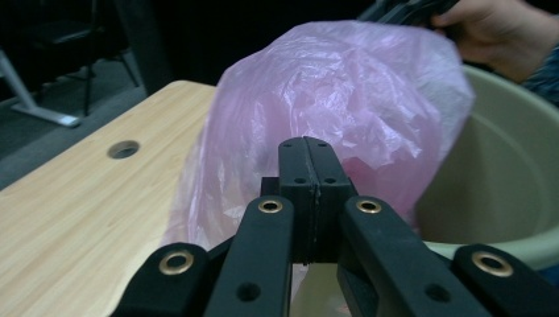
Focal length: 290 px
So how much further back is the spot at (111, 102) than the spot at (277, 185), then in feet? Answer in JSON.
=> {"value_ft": 5.9}
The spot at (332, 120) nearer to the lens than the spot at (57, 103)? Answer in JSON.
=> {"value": true}
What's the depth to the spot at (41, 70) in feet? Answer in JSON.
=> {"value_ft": 6.5}
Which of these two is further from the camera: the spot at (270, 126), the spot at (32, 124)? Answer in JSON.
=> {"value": "spot at (32, 124)"}
